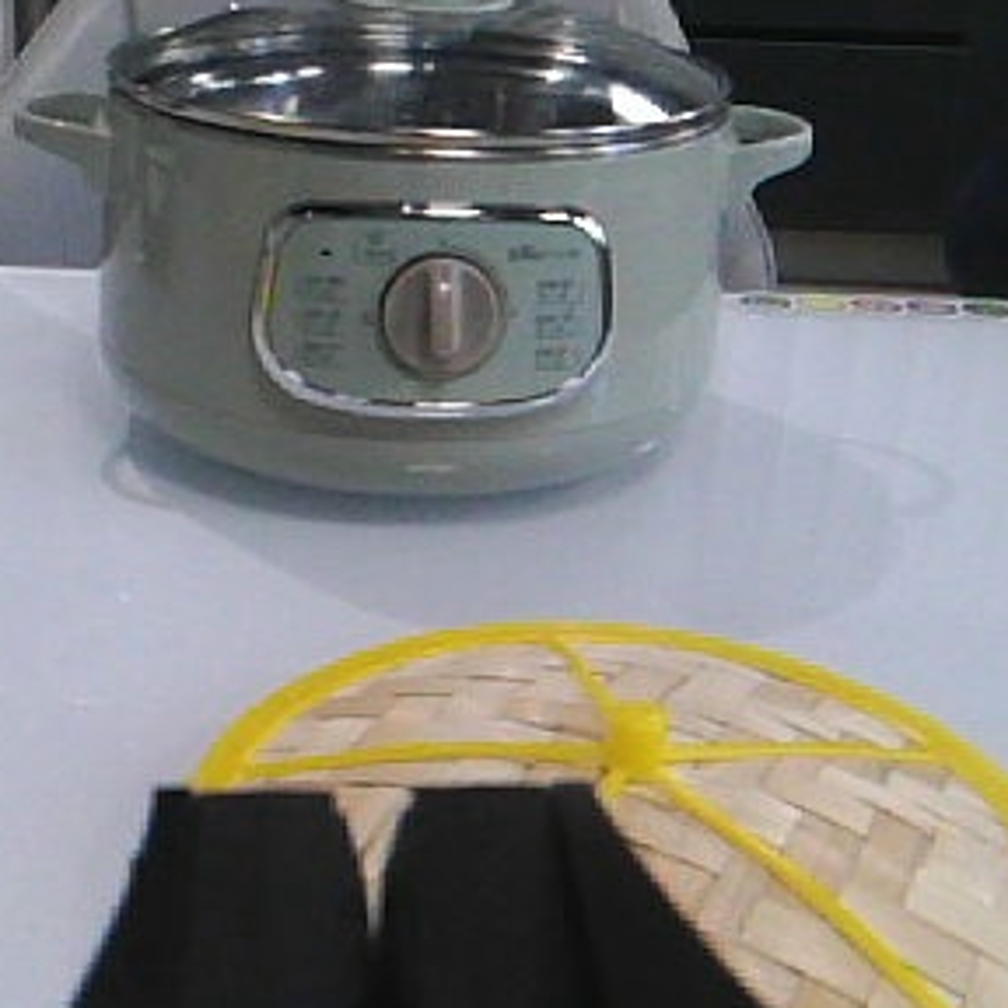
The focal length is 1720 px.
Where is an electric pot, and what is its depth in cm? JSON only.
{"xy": [411, 211], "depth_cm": 56.5}
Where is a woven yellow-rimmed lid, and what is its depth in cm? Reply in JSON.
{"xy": [869, 873], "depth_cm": 38.8}
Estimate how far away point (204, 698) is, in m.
0.508
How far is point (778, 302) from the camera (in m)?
0.884
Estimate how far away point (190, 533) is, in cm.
60.8
